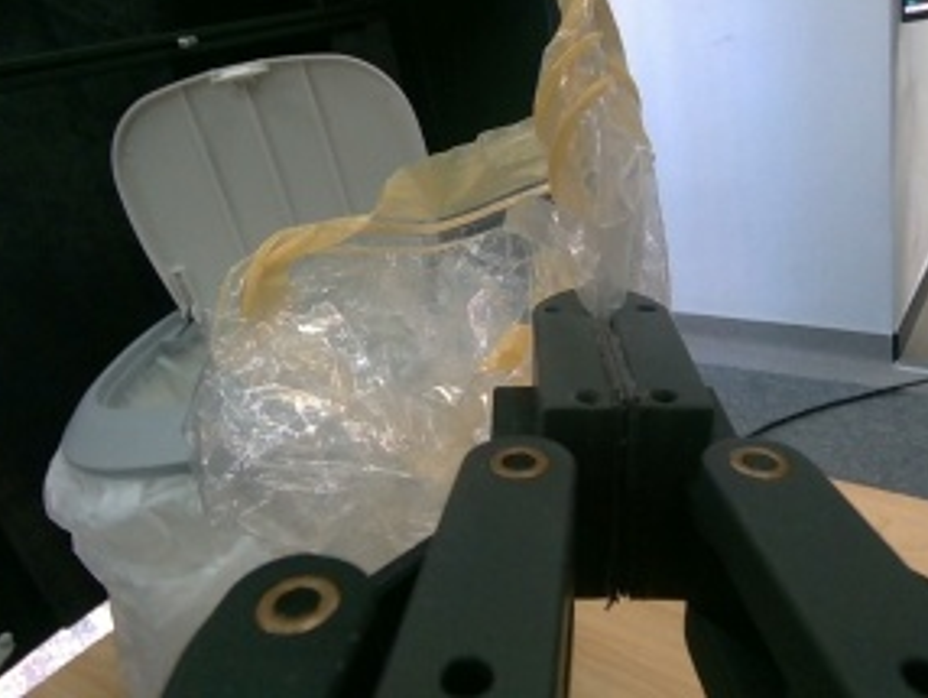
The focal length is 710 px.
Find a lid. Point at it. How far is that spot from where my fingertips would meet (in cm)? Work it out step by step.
Where the fingertips would meet: at (590, 349), depth ≈ 11.2 cm
Lid: at (261, 147), depth ≈ 38.4 cm
Forward = object depth - fingertip depth = 38.4 - 11.2 = 27.2 cm
Right of the fingertips ≈ -15.8 cm
Down from the fingertips ≈ -9.4 cm
Total distance = √(forward² + right² + down²) = √(27.2² + (-15.8)² + (-9.4)²) = 32.8 cm
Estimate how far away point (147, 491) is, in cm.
26.2
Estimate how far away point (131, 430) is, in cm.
28.6
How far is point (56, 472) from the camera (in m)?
0.286
